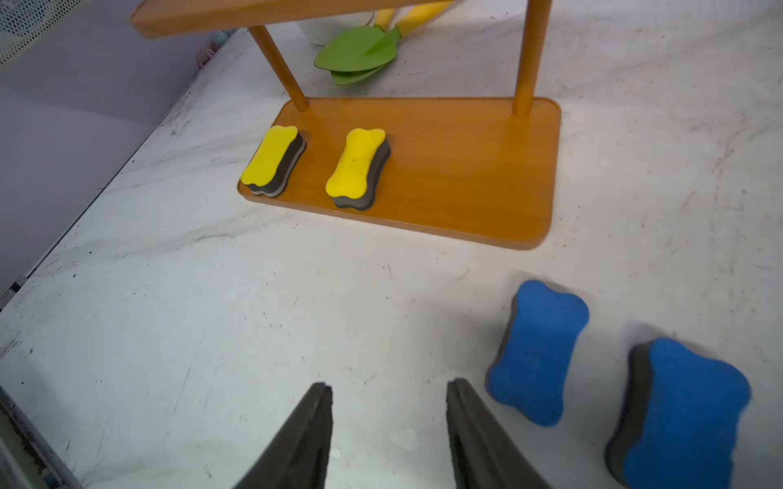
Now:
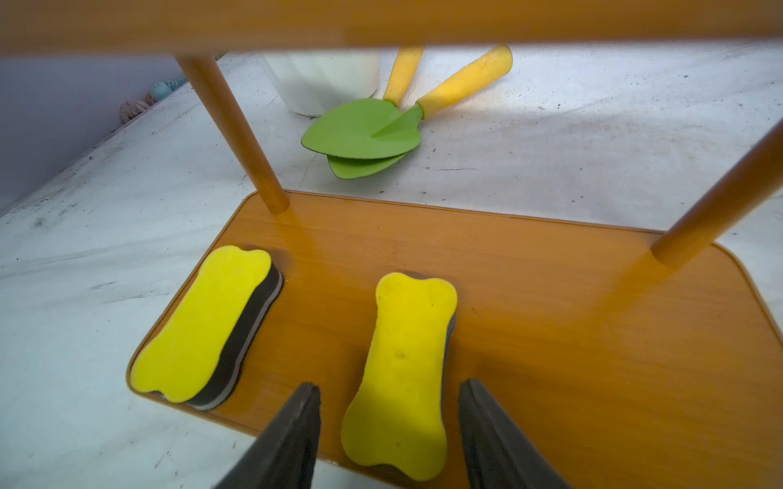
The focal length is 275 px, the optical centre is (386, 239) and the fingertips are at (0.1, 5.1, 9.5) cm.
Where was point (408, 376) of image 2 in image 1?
[355, 167]
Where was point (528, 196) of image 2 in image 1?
[458, 86]
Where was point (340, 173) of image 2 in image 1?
[338, 81]
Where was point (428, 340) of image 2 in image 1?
[367, 153]
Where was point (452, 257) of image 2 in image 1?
[397, 125]
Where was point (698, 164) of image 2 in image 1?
[587, 50]
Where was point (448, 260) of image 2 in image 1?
[395, 126]
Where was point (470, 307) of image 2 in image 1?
[400, 147]
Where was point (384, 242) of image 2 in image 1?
[361, 121]
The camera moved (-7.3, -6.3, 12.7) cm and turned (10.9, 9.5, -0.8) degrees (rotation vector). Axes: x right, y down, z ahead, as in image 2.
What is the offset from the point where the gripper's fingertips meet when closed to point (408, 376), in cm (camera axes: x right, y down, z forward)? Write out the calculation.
In image 1: (355, 167)
Lens distortion: small, but non-square pixels can throw off triangulation
Depth by eye ≈ 10.6 cm
Right of the camera ≈ 0.9 cm
Down from the camera ≈ 4.9 cm
Offset = (right, down, depth) − fingertips = (0.9, 4.9, 10.6) − (0.1, 5.1, 9.5) = (0.8, -0.2, 1.1) cm
Between the fingers? maybe
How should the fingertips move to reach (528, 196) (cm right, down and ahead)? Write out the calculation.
In image 1: (458, 86)
Lens distortion: small
With the camera's turn undone = (458, 86) rotated by (-10.9, -9.5, 0.8) degrees = (409, 152)
Parallax in x = 409 − 528 = -119 px
Pixels from centre = 409 − 386 = 23 px
Depth = (focal length × move right − pixels from centre × move ahead) / parallax = (275 × (-7.3) − 23 × 12.7) / (-119) = (-2007.5 − 292.1) / (-119) = -2299.6 / (-119) = 19.3 cm
Right of the camera ≈ 9.9 cm
Down from the camera ≈ -2.8 cm
Offset = (right, down, depth) − fingertips = (9.9, -2.8, 19.3) − (0.1, 5.1, 9.5) = (9.8, -7.9, 9.8) cm
Between the fingers? no
